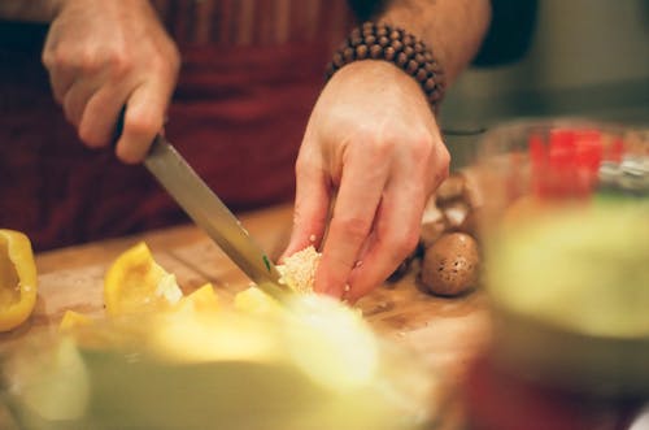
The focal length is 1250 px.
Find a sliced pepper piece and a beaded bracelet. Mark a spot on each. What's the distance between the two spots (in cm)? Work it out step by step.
Sliced pepper piece: at (139, 283), depth: about 83.2 cm
Beaded bracelet: at (395, 53), depth: about 87.3 cm
Gap across the image: about 23.4 cm
Depth gap = 87.3 - 83.2 = 4.1 cm
Total distance = sqrt(gap across the image^2 + depth gap^2) = sqrt(23.4^2 + 4.1^2) = 23.8 cm
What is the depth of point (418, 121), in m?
0.809
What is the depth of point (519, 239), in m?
0.534
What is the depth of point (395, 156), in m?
0.786
